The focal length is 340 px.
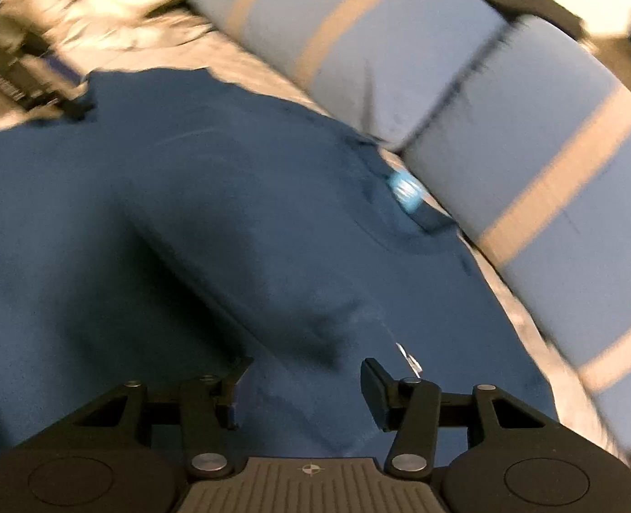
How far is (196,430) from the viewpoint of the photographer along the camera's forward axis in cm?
6.4

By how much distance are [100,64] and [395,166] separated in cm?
45.0

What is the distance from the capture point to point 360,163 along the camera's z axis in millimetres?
379

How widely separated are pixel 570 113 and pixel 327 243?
1.045 ft

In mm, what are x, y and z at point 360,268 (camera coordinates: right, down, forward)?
(37, 10, 283)

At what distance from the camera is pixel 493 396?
0.080 m

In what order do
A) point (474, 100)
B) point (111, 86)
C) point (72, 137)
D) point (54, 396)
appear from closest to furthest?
point (54, 396), point (72, 137), point (111, 86), point (474, 100)

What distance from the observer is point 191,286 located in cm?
20.2

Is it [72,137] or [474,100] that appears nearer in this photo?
[72,137]

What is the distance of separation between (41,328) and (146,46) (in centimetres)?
51.0

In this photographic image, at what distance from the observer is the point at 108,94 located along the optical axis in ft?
0.938

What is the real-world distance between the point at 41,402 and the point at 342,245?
25.0cm

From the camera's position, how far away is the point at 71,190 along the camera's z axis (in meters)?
0.205

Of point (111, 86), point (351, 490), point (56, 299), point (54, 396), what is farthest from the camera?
point (111, 86)

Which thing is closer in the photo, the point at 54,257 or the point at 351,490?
the point at 351,490

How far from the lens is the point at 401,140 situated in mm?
429

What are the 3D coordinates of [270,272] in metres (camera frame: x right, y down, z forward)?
(-0.031, 0.011, 0.239)

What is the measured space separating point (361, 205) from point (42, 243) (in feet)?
0.929

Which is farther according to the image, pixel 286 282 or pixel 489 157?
pixel 489 157

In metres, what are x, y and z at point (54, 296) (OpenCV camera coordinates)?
(-0.153, 0.020, 0.157)

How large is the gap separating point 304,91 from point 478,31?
0.278m

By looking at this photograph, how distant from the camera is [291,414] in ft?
0.583

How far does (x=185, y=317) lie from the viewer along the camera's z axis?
0.622ft
